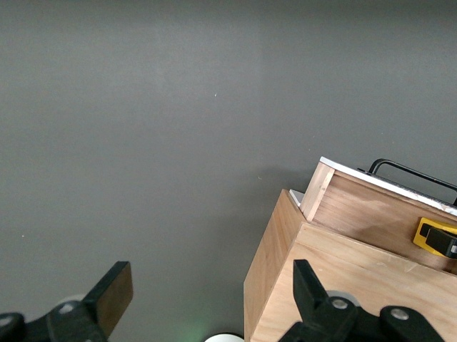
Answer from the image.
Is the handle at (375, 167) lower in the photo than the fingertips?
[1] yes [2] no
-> 2
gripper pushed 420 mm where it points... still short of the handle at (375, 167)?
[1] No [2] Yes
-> 1
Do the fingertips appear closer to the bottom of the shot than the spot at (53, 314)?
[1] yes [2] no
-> 2
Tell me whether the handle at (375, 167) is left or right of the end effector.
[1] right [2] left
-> 1
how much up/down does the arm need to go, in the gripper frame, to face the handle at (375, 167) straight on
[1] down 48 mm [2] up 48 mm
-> 2
